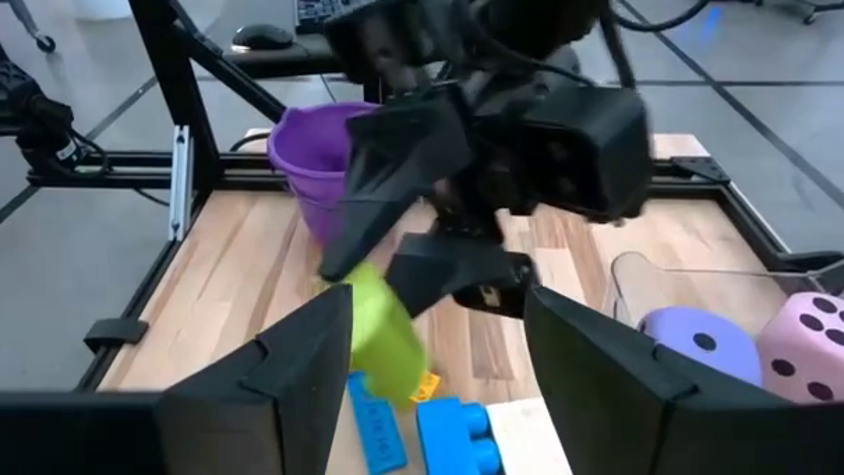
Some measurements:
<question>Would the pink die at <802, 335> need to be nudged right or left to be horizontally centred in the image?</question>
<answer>Left.</answer>
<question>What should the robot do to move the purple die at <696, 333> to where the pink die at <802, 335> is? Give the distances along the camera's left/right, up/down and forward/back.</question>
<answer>Right 8.9 centimetres; down 0.3 centimetres; forward 0.2 centimetres.</answer>
